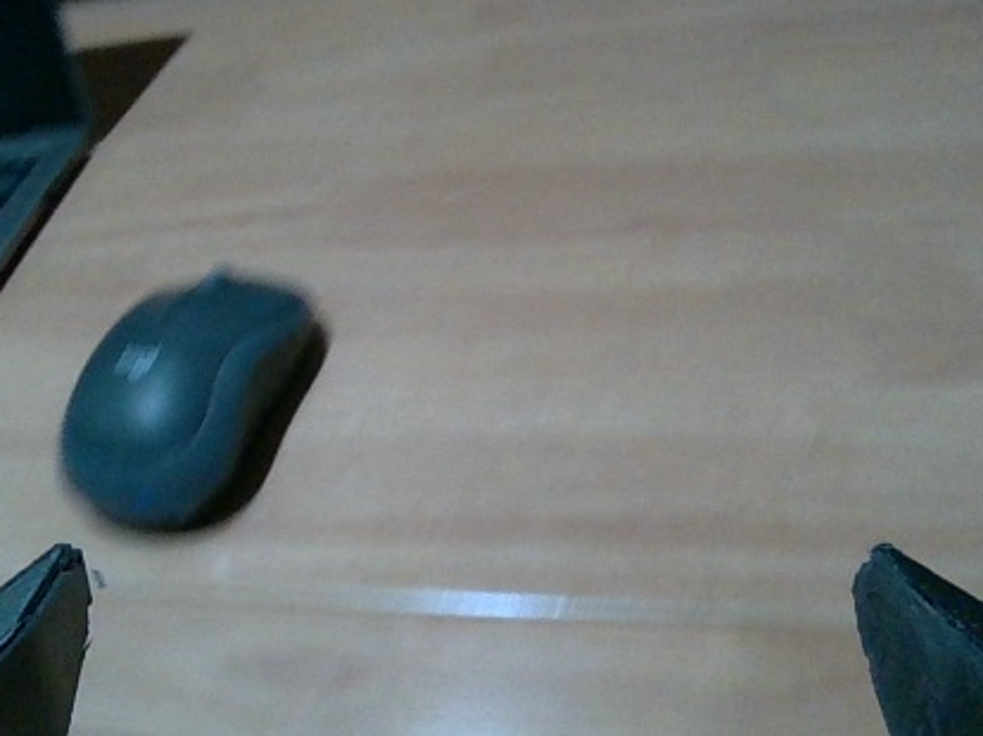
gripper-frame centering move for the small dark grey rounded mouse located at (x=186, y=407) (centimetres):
left 6.3 / down 6.7
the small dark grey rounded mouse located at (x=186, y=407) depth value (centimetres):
25.6
